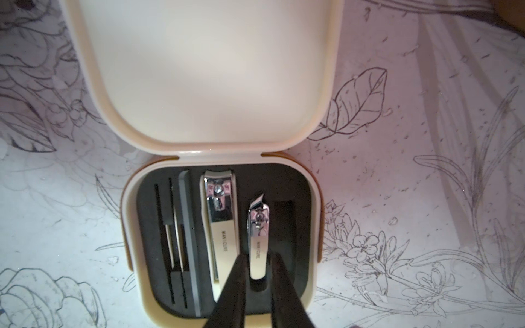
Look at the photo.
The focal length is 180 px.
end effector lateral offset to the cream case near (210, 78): 22 millimetres to the left
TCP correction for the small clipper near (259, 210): 0 millimetres to the right, then 17 millimetres up
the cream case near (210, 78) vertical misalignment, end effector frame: 82 millimetres up
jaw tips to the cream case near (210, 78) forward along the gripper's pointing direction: 26 millimetres
